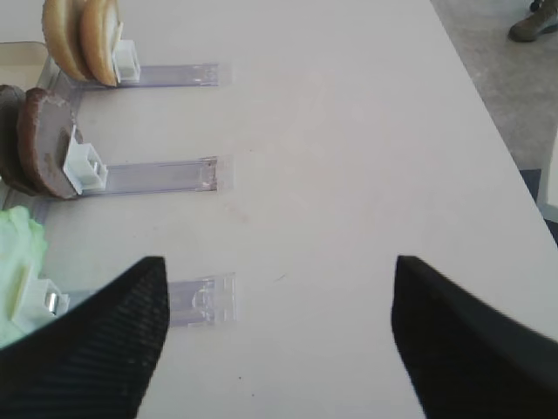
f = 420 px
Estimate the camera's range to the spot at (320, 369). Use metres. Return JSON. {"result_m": 0.298}
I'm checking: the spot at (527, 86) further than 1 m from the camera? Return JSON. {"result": true}
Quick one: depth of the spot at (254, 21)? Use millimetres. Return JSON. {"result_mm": 555}
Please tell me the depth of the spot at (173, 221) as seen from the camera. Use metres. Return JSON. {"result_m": 0.370}
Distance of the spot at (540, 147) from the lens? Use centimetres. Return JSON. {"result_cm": 167.0}
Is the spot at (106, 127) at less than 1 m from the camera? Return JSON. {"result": true}
